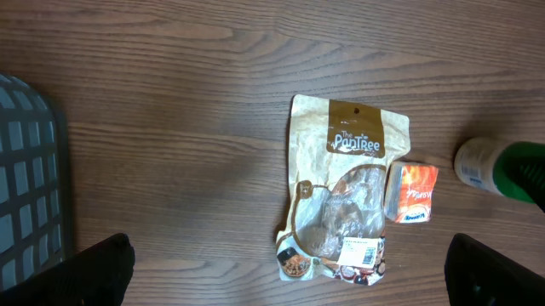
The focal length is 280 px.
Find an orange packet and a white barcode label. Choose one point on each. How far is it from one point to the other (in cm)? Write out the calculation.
Orange packet: pixel (413, 177), depth ≈ 33.3 cm
White barcode label: pixel (358, 251), depth ≈ 33.5 cm
Offset in the image plane ≈ 11.1 cm
Depth offset = 33.5 − 33.3 = 0.2 cm
Total distance = √(offset in the image plane² + depth offset²) = √(11.1² + 0.2²) = 11.1 cm
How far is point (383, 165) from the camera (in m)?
0.329
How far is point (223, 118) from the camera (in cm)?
32.7
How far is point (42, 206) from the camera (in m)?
0.252
